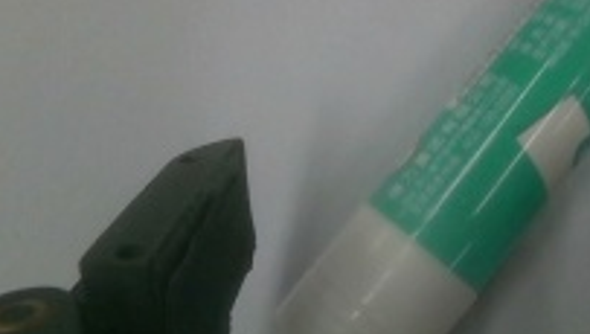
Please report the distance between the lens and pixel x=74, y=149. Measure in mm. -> 145 mm
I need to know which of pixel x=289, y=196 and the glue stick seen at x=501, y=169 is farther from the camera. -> Pixel x=289, y=196
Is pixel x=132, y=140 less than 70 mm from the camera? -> Nope
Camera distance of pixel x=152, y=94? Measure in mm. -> 143 mm
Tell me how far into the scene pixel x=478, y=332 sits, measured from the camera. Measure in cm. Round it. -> 12 cm
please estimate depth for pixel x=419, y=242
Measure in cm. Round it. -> 10 cm
